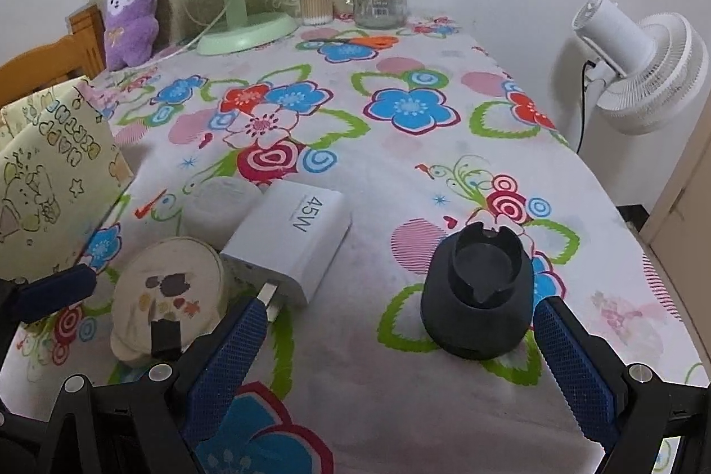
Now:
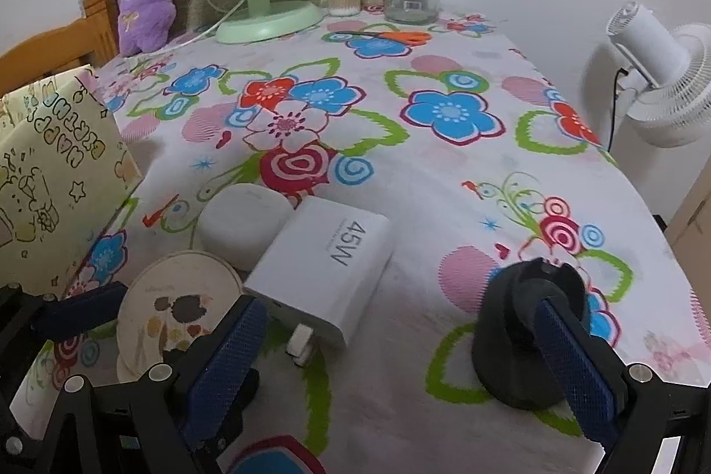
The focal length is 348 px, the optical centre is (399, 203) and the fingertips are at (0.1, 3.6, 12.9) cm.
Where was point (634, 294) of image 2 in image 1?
[580, 257]
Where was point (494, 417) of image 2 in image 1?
[442, 366]
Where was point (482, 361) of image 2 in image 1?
[430, 316]
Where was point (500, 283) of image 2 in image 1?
[446, 249]
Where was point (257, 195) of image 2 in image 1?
[233, 185]
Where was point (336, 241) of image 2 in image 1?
[297, 213]
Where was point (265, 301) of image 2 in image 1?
[238, 266]
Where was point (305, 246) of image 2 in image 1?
[270, 218]
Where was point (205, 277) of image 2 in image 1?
[189, 257]
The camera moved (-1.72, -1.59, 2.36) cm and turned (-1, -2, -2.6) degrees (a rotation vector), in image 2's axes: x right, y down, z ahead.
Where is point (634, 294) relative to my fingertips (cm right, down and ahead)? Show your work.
Match in image 1: (580, 257)
Lens distortion: too large to triangulate
Depth by eye ≈ 14.9 cm
Right of the camera ≈ 12.5 cm
Down from the camera ≈ 4.8 cm
From the fingertips = (right, down, depth) - fingertips = (12.5, 4.8, 14.9) - (0.1, 3.6, 12.9) = (12.4, 1.2, 2.0) cm
Is that point where the fingertips would close? no
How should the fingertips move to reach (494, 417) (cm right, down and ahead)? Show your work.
Match in image 1: (442, 366)
Lens distortion: too large to triangulate
Depth by eye ≈ 11.2 cm
Right of the camera ≈ 3.7 cm
Down from the camera ≈ 8.3 cm
From the fingertips = (right, down, depth) - fingertips = (3.7, 8.3, 11.2) - (0.1, 3.6, 12.9) = (3.6, 4.7, -1.7) cm
Is that point where the fingertips would close? no
